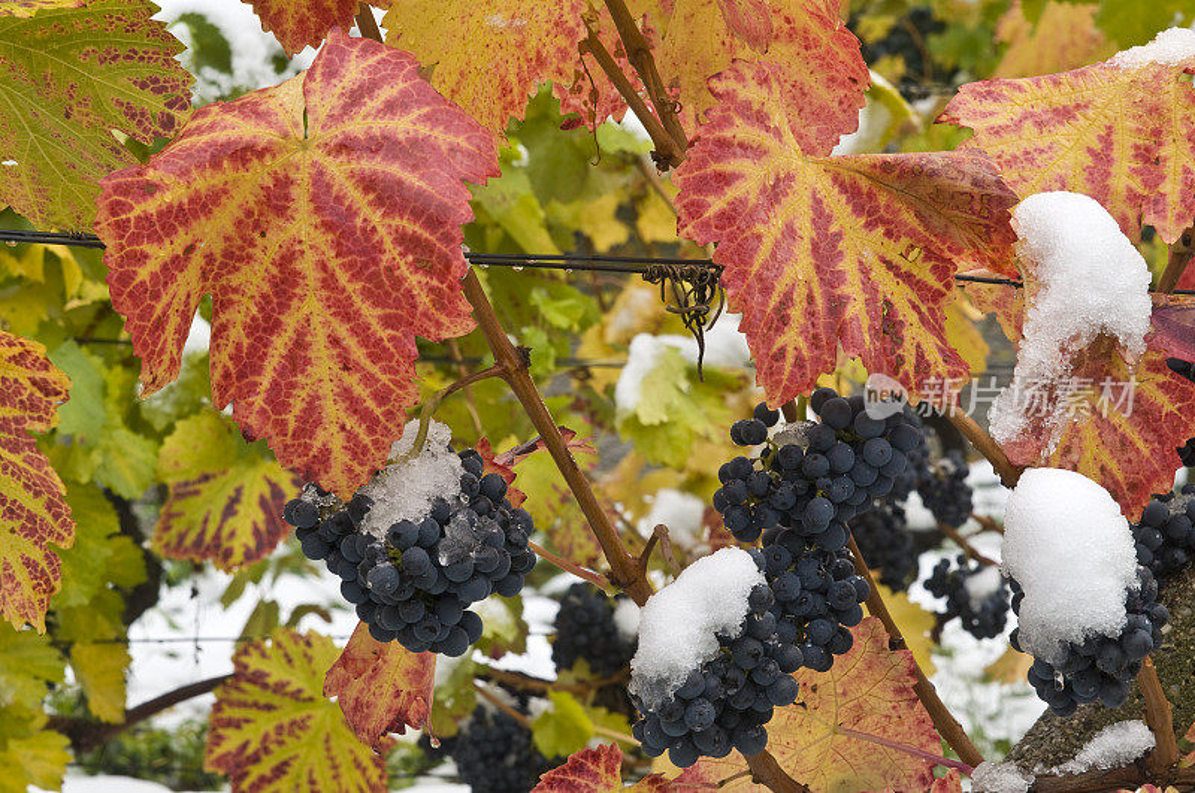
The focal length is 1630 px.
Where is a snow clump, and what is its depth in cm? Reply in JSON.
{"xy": [1068, 300], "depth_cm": 55.4}
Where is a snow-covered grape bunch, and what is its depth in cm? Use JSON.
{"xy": [420, 544], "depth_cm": 53.0}
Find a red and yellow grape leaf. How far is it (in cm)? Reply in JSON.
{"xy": [306, 251], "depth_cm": 52.0}
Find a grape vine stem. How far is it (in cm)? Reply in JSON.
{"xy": [922, 683], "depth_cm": 66.1}
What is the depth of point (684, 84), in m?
0.61
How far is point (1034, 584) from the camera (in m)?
0.56
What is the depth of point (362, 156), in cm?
52.1
